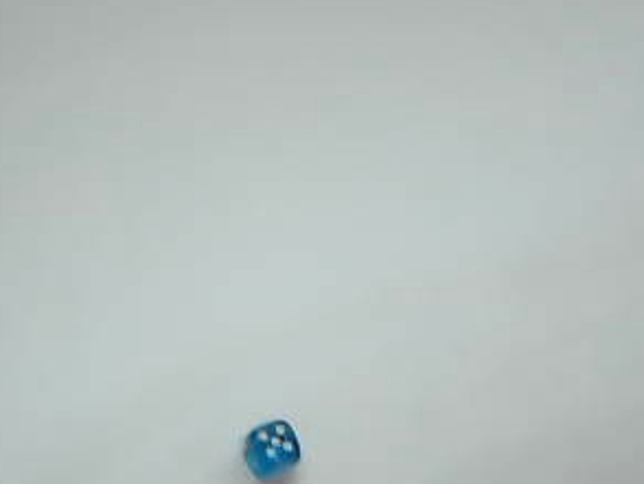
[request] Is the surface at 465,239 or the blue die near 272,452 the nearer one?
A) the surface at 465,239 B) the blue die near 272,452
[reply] B
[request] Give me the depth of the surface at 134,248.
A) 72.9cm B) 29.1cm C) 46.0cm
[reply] B
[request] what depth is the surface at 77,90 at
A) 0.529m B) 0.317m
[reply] B
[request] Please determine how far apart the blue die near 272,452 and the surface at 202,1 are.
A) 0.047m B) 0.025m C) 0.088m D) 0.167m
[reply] D
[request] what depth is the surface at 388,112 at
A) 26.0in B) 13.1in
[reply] B
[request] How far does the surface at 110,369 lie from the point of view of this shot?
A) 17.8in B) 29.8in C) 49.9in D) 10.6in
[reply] D
